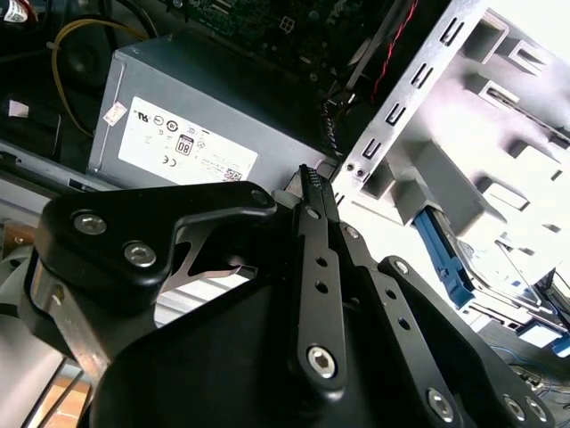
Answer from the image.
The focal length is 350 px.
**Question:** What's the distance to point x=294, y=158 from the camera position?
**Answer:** Estimated at 212 millimeters.

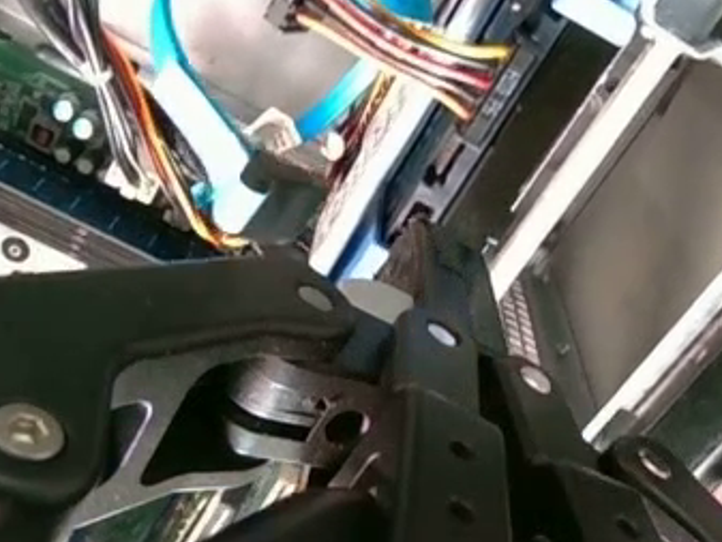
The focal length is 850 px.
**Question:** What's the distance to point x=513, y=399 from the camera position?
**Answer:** Estimated at 118 millimeters.

